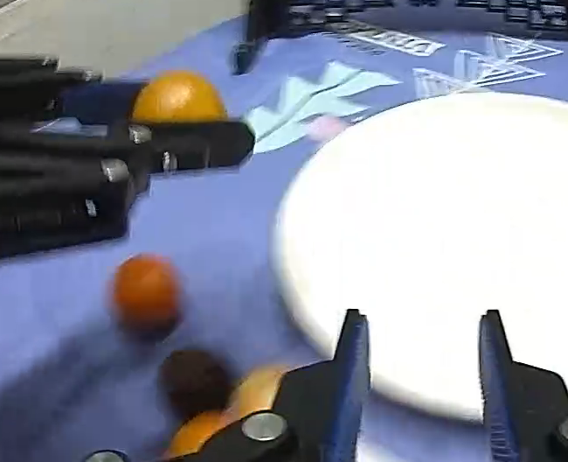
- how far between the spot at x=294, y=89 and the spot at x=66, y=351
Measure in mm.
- I'd say 305 millimetres.
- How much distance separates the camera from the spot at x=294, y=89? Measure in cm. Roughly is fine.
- Maybe 49 centimetres.
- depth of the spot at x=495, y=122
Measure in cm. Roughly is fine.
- Depth: 36 centimetres.
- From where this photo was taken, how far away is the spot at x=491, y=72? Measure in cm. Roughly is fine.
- That's 46 centimetres.
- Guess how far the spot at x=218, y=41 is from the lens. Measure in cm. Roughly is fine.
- Maybe 61 centimetres.
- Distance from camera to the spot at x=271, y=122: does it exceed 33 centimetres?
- Yes
